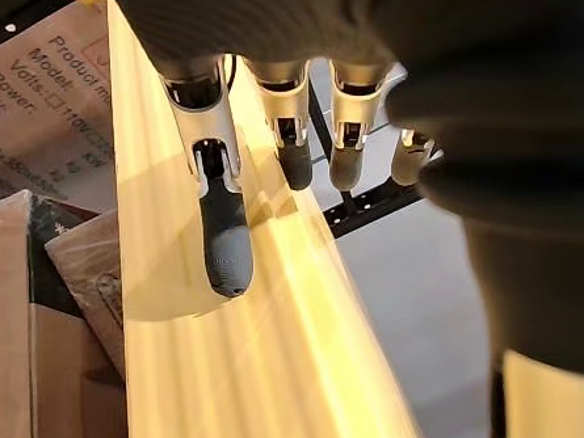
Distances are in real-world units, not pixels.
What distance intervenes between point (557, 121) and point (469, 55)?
1.3 centimetres

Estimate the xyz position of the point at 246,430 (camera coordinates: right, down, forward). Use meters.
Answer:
(-0.011, 0.054, 0.099)

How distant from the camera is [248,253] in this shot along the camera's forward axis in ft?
0.362

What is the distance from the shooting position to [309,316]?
4.15 inches

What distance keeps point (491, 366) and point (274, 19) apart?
2.48 inches

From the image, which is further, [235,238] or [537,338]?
[235,238]

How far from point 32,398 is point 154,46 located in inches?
9.61

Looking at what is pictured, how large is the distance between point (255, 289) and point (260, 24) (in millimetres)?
70

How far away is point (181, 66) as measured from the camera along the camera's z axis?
8.9cm

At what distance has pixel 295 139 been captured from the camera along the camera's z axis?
0.141m

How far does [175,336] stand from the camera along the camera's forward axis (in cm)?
12.1

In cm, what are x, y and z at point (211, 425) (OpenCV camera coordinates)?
(-2.1, 5.5, 10.3)

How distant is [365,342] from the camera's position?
106 millimetres

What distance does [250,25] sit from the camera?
0.073 m

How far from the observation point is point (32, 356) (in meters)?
0.254

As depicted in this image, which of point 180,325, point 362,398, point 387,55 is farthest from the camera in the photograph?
point 180,325

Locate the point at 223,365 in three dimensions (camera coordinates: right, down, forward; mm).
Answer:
(-19, 41, 110)

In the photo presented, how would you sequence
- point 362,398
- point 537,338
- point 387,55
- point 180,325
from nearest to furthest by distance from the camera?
1. point 537,338
2. point 387,55
3. point 362,398
4. point 180,325

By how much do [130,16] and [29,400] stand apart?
0.249 m

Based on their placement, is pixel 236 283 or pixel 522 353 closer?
pixel 522 353

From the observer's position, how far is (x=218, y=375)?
4.29 inches

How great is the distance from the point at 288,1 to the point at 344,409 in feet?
0.286
